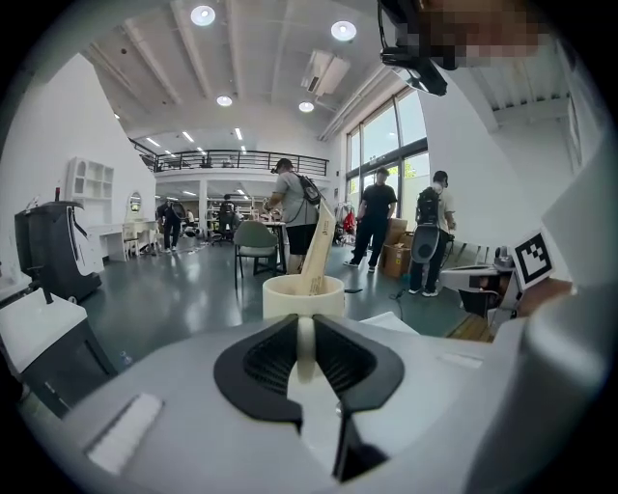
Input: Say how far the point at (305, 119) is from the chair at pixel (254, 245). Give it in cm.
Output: ~715.3 centimeters
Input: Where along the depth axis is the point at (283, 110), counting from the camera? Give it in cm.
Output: ~515.2 centimeters
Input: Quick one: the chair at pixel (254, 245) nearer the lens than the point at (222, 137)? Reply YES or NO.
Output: YES
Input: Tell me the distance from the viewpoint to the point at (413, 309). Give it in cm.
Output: ~130.9 centimeters
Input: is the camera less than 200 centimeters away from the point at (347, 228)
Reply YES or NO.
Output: NO
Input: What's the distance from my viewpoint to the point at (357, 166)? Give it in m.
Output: ~4.765 meters
